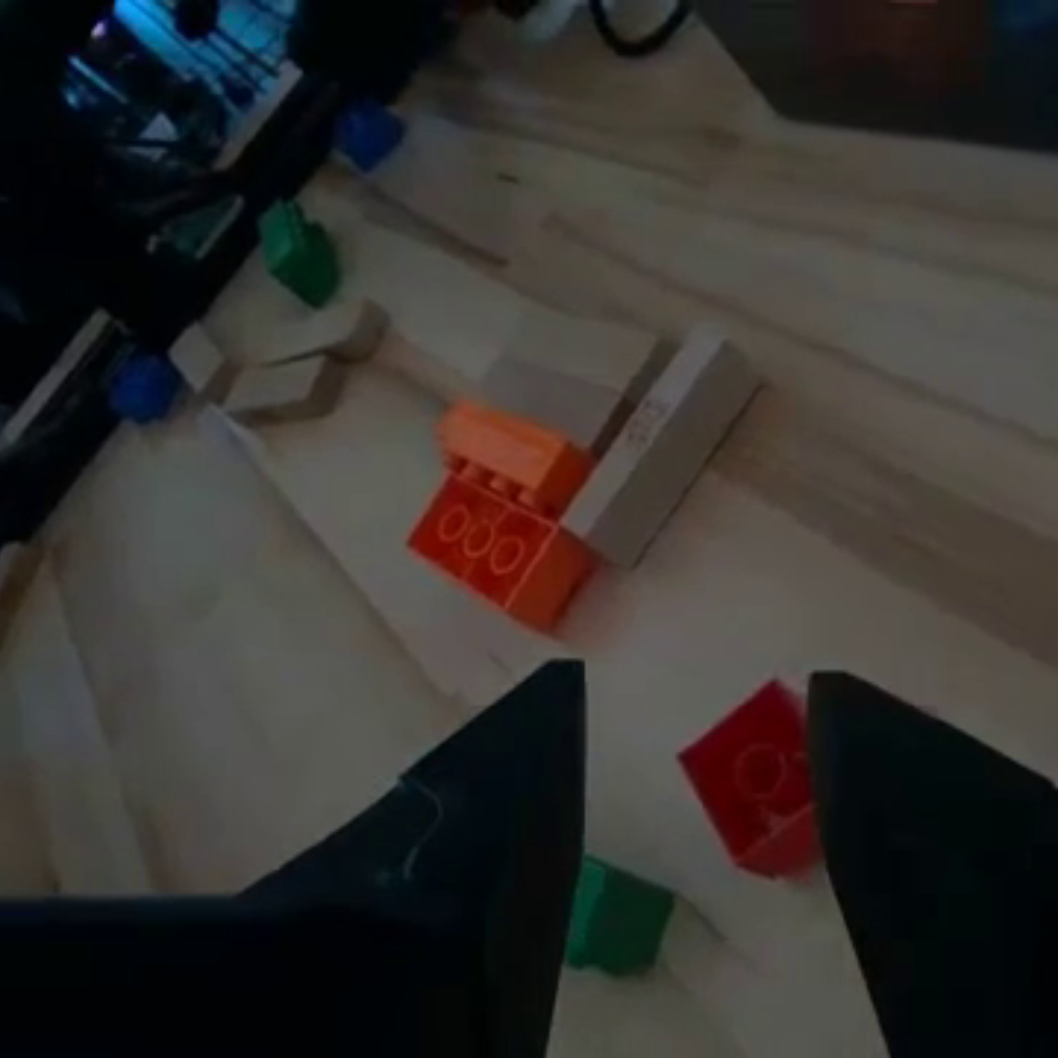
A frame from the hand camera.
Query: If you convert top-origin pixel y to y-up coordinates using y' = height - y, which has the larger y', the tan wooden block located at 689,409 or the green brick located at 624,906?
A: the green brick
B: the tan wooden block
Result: B: the tan wooden block
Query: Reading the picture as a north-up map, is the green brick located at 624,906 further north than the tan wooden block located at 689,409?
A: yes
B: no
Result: B: no
